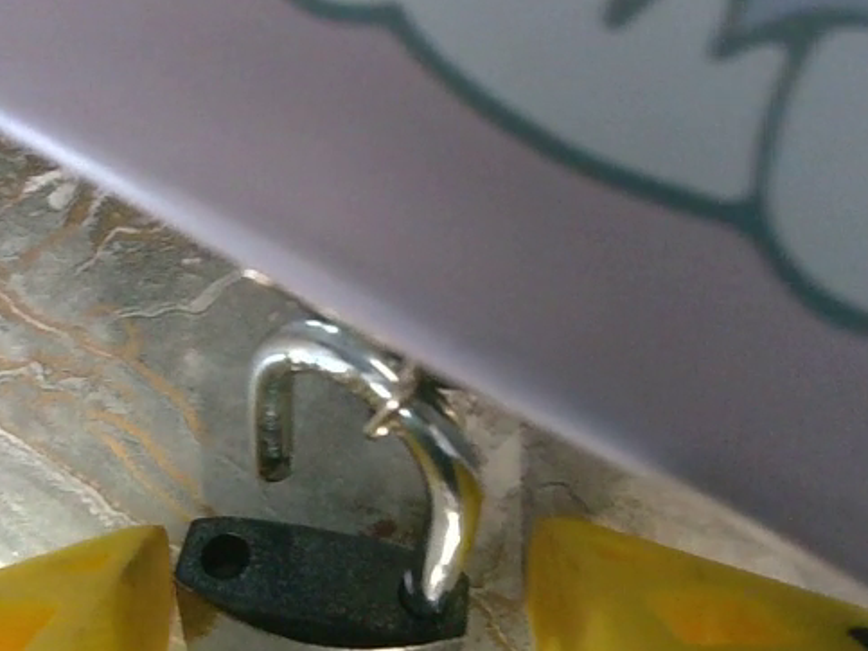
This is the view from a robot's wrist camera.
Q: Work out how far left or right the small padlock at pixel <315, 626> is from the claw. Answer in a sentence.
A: That's 0.4cm left.
